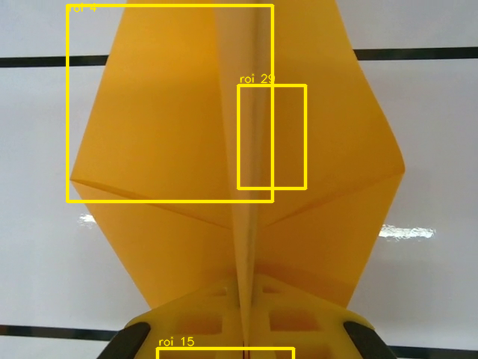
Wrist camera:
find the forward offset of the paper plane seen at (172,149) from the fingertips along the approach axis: About 0.018 metres.
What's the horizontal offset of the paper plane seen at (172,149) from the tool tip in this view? It comes to 0.023 metres left.
